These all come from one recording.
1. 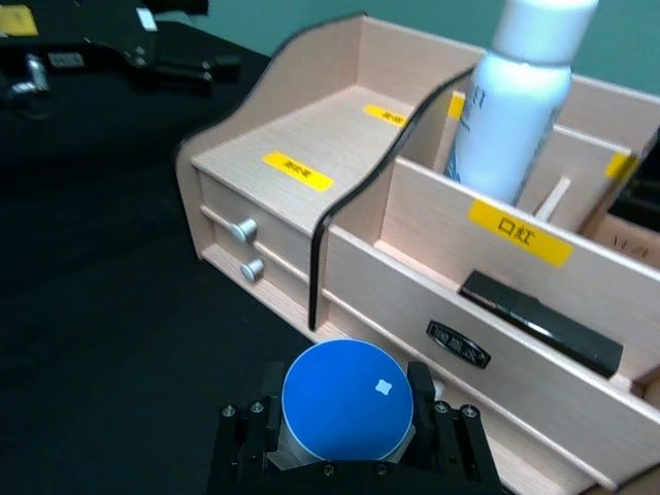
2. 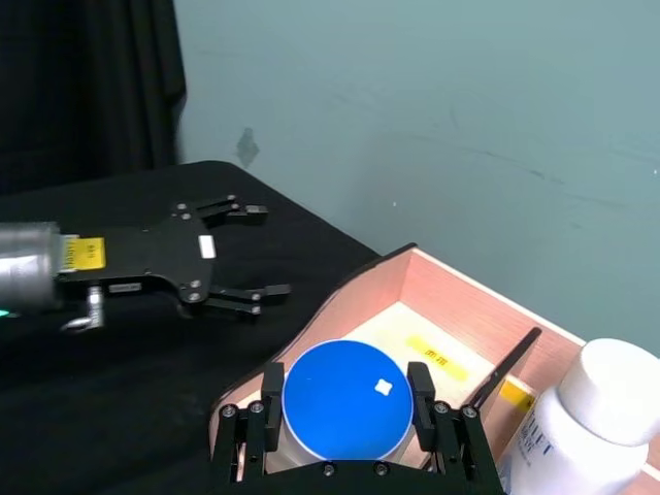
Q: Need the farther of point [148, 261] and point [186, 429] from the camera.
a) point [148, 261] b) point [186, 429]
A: b)
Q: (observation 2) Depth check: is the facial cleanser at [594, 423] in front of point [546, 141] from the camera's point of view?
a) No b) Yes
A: b)
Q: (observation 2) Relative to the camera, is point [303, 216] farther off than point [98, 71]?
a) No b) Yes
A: a)
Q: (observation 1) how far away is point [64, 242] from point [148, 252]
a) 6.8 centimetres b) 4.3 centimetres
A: a)
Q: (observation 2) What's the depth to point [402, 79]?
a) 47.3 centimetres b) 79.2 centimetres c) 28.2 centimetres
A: a)
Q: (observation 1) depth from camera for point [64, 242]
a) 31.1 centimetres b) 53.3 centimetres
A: a)
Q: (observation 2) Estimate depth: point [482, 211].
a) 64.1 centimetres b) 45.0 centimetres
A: b)
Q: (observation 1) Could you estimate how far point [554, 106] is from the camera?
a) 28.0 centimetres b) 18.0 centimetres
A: b)
